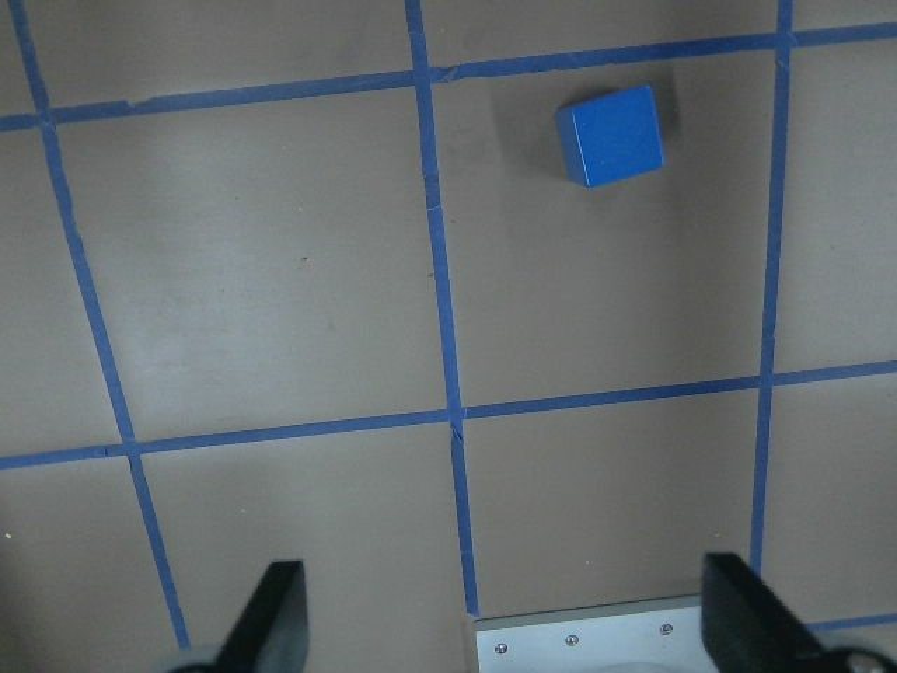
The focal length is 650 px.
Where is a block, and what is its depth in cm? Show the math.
Pixel: (608, 132)
Edge pixels: (564, 150), (657, 126)
Apparent size = sqrt((657 - 564)**2 + (150 - 126)**2) = 96 px
Actual size ~ 6.0 cm
Distance = focal length * actual size / apparent size = 650 * 6.0 / 96 = 40.6 cm
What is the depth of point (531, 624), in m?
0.547
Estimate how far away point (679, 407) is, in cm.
50.0
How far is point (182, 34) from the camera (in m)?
0.409
